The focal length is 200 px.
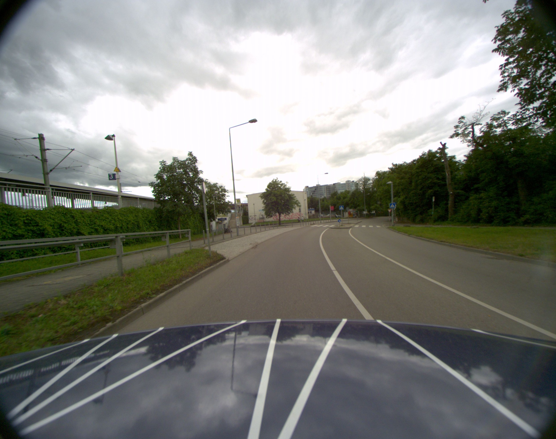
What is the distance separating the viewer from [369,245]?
11.4m

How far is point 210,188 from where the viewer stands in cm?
3130

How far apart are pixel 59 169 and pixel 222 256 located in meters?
21.4

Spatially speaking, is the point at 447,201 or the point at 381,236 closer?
the point at 381,236

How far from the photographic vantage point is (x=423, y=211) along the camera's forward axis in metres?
28.2

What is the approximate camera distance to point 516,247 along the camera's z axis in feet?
25.8

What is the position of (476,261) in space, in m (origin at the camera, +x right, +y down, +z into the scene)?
(7.36, 1.47, 7.28)

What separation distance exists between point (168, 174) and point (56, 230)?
34.9 feet

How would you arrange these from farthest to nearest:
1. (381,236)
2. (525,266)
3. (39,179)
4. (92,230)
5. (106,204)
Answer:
1. (39,179)
2. (381,236)
3. (106,204)
4. (92,230)
5. (525,266)

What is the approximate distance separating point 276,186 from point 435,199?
27559 mm

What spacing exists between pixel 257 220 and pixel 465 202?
155 ft

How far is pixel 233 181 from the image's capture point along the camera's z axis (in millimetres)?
18126

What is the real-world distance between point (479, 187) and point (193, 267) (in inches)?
1321

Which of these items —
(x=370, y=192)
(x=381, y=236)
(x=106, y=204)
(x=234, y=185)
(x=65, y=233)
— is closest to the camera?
(x=65, y=233)

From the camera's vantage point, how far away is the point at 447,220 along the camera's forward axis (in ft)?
76.4

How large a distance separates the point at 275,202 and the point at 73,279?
38238mm

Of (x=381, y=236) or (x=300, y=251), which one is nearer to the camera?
(x=300, y=251)

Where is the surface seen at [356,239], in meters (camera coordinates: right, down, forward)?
(5.56, 1.31, 14.08)

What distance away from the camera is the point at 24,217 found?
817 centimetres

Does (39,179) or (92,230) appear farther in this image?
(39,179)

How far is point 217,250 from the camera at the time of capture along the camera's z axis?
1082 centimetres

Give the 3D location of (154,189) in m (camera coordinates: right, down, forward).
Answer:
(-11.56, -2.98, 18.10)

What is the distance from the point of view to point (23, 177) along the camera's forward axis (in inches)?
790
